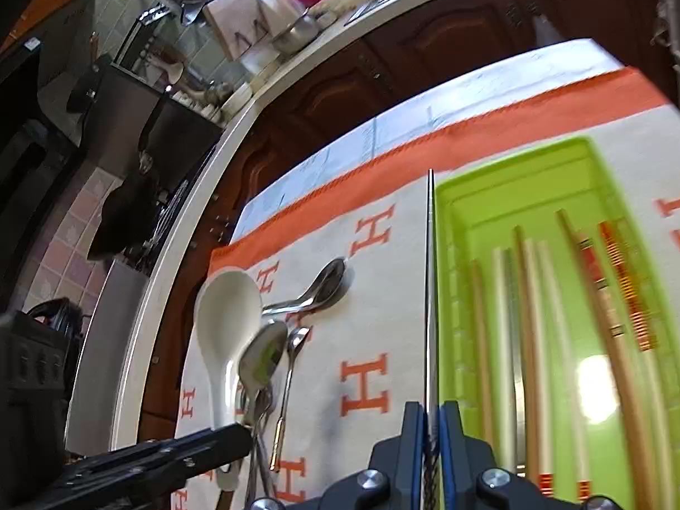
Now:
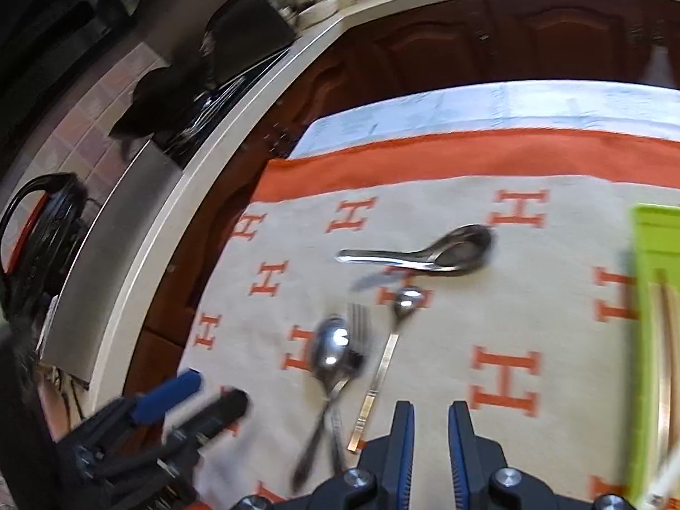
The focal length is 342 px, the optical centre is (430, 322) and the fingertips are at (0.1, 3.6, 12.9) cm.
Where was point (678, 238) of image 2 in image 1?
[506, 195]
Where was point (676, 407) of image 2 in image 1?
[529, 371]
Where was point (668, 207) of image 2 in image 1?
[474, 170]
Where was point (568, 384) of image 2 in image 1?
[413, 375]
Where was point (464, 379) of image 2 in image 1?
[337, 392]
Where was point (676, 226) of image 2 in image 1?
[497, 184]
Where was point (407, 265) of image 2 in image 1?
[294, 310]
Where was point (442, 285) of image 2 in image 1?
[320, 318]
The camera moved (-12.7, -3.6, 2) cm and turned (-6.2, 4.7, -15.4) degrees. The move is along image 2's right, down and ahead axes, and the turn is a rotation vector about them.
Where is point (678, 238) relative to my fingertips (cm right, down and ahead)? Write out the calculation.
Match in image 1: (506, 195)
Lens distortion: too large to triangulate
Estimated depth ≈ 20.1 cm
Right of the camera ≈ 18.7 cm
Down from the camera ≈ -6.3 cm
Offset = (right, down, depth) − fingertips = (18.7, -6.3, 20.1) − (0.1, 3.6, 12.9) = (18.6, -9.9, 7.2) cm
If I closed now, would that point be between the fingertips? no
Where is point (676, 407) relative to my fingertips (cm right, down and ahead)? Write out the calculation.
Match in image 1: (529, 371)
Lens distortion: too large to triangulate
Estimated depth ≈ 17.5 cm
Right of the camera ≈ 16.1 cm
Down from the camera ≈ 5.5 cm
Offset = (right, down, depth) − fingertips = (16.1, 5.5, 17.5) − (0.1, 3.6, 12.9) = (16.0, 1.9, 4.6) cm
If I closed now, would that point be between the fingertips? no
